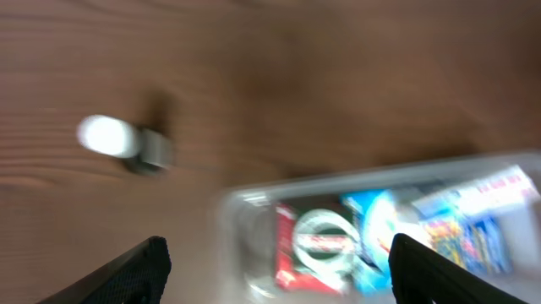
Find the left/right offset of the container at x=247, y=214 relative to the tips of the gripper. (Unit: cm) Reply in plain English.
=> The lateral offset of the container at x=247, y=214 from the gripper fingertips is 3.0 cm left.
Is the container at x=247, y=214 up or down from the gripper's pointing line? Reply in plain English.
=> To aim directly at the container at x=247, y=214, the end effector must shift, in its own frame, down.
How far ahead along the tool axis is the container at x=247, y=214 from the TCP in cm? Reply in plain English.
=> Ignoring sideways offset, the container at x=247, y=214 is ahead of the fingertips along the gripper's axis by 18.5 cm.
